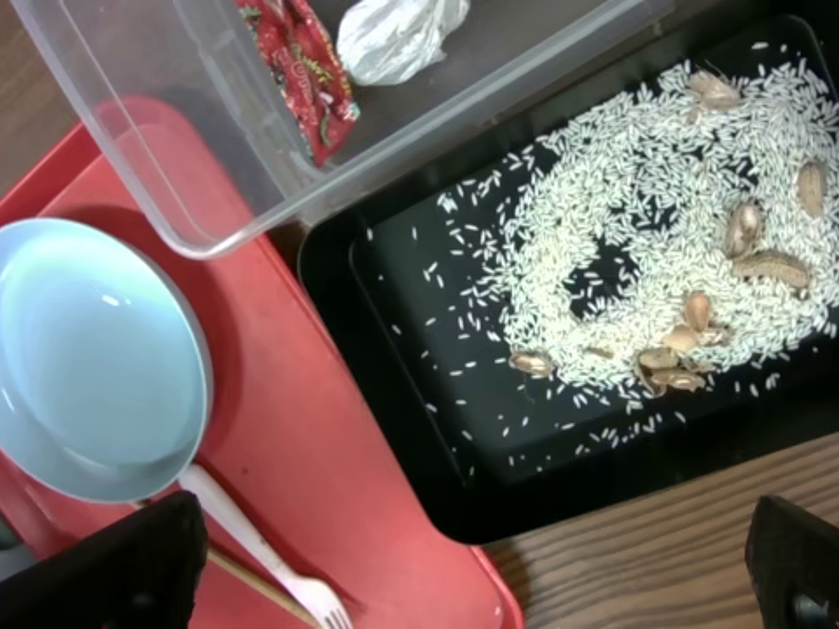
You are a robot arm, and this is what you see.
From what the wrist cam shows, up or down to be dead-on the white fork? That's a move down.
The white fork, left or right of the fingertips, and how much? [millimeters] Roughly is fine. 108 mm left, more or less.
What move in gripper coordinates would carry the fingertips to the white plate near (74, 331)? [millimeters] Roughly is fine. Shift 259 mm left, 89 mm down and 249 mm forward.
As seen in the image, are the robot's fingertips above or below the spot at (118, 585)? The robot's fingertips appear above the spot at (118, 585) in the image.
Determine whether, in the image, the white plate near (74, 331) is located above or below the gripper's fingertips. The white plate near (74, 331) appears above the gripper's fingertips in the image.
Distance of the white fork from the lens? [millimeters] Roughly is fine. Close to 368 mm.
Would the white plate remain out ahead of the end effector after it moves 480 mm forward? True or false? False
